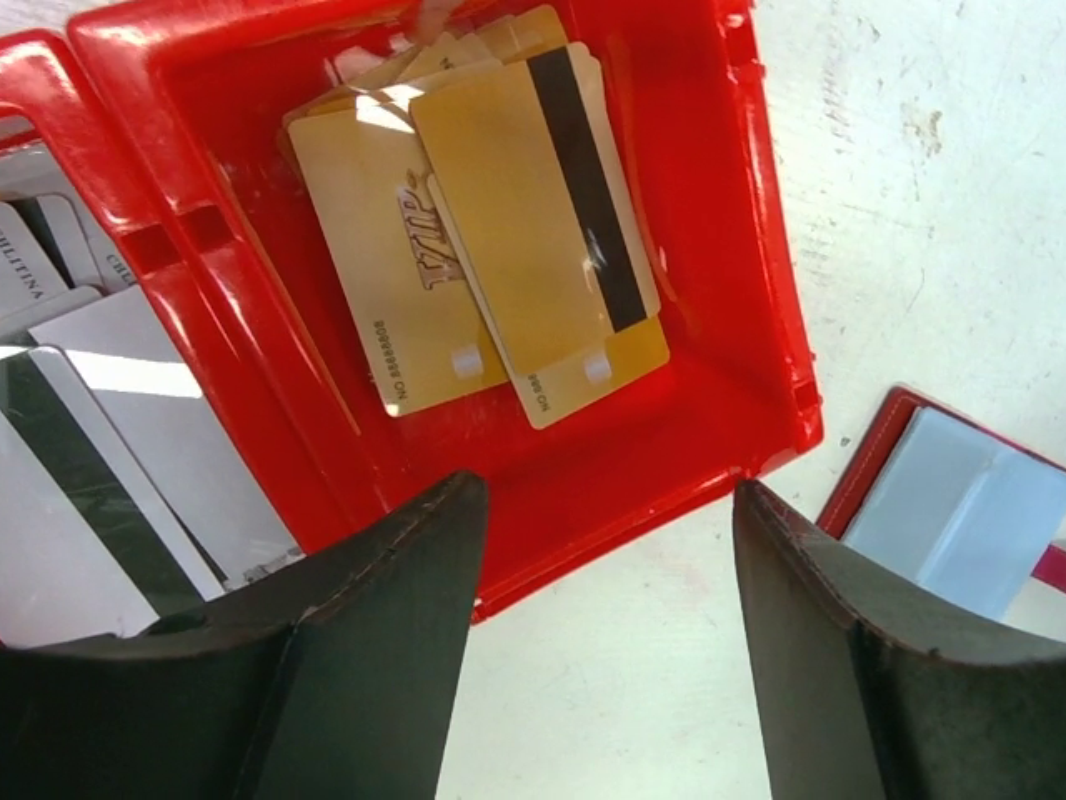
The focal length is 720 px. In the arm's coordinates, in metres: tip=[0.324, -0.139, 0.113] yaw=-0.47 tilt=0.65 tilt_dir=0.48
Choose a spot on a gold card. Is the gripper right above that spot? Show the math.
Gold card: at (523, 162)
Where the gripper would land: (504, 368)
Offset right in the picture ≈ 0.009 m
Offset up in the picture ≈ 0.061 m
Picture right, in the arm's axes = (cos(yaw), sin(yaw)) = (cos(-0.47), sin(-0.47)) = (0.892, -0.453)
Picture up, in the arm's axes = (-sin(yaw), cos(yaw)) = (0.453, 0.892)
Move = offset right × picture right + offset up × picture up = 0.009 × (0.892, -0.453) + 0.061 × (0.453, 0.892) = (0.036, 0.050) m
Target = tip + move = (0.324, -0.139) + (0.036, 0.050) = (0.360, -0.089) m
Distance to move = √(0.036² + 0.050²) = 0.062 m
Lined up (within 0.02 m)? 0.062 ≥ 0.02, so no
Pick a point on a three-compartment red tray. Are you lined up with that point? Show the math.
Three-compartment red tray: at (150, 100)
Where the gripper would land: (504, 368)
Offset right in the picture ≈ -0.069 m
Offset up in the picture ≈ 0.075 m
Picture right, in the arm's axes = (cos(yaw), sin(yaw)) = (cos(-0.47), sin(-0.47)) = (0.892, -0.453)
Picture up, in the arm's axes = (-sin(yaw), cos(yaw)) = (0.453, 0.892)
Move = offset right × picture right + offset up × picture up = -0.069 × (0.892, -0.453) + 0.075 × (0.453, 0.892) = (-0.028, 0.098) m
Target = tip + move = (0.324, -0.139) + (-0.028, 0.098) = (0.296, -0.041) m
Distance to move = √((-0.028)² + 0.098²) = 0.102 m
Lined up (within 0.02 m)? 0.102 ≥ 0.02, so no
